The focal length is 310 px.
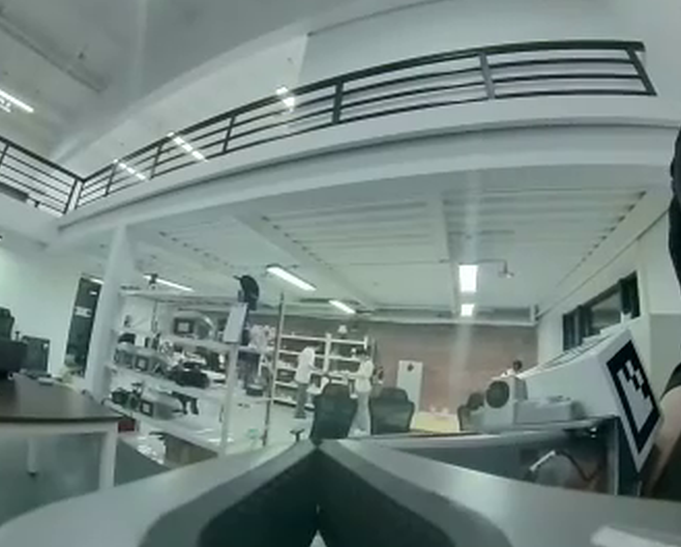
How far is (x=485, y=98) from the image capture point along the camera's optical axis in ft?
6.882

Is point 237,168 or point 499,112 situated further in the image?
point 237,168

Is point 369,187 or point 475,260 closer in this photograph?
point 369,187

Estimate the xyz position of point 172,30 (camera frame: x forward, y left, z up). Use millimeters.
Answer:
(3370, 2252, 3432)

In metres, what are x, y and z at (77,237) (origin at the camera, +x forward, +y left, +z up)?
(3.720, 3.870, 0.582)

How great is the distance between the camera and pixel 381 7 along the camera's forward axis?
302.7 cm

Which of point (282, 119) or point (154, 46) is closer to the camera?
point (282, 119)

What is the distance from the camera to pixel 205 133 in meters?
3.294

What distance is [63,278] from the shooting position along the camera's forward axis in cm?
444.1

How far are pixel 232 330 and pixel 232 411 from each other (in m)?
0.672

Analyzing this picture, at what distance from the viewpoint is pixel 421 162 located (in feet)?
6.340

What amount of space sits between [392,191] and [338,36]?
2.503 m

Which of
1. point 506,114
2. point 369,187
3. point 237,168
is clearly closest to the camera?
point 506,114

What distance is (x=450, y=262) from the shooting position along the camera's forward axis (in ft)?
12.091

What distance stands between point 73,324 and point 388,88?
20.164 ft

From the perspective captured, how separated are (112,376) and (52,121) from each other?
538.0 centimetres

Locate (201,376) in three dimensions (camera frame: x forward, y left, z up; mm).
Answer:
(2530, 1231, -914)

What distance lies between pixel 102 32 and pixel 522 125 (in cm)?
548.2

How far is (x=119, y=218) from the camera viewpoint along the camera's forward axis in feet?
10.765

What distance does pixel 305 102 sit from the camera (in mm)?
2798

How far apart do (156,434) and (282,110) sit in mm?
3916

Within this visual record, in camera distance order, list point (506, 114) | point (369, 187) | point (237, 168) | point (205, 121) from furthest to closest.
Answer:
point (205, 121) → point (237, 168) → point (369, 187) → point (506, 114)

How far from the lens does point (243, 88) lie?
392.4 cm
